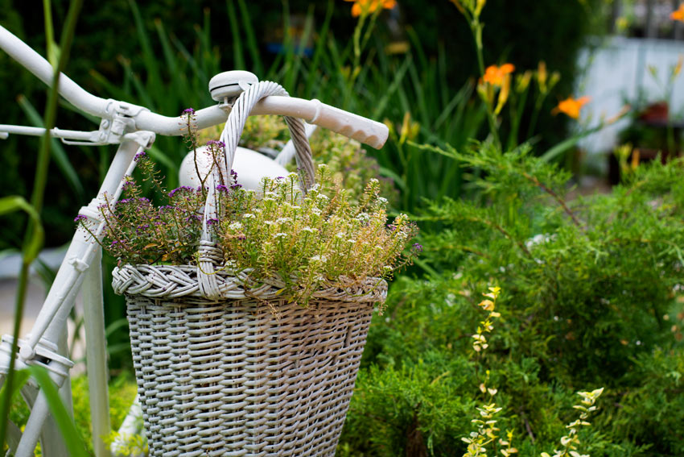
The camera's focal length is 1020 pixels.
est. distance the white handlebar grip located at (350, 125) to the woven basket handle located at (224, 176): 0.21 m.
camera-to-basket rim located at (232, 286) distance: 1.15 m.
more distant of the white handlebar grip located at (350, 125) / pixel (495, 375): Pixel (495, 375).
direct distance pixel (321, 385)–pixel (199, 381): 0.17 m.
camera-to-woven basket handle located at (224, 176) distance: 1.18 m.
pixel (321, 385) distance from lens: 1.27 m.
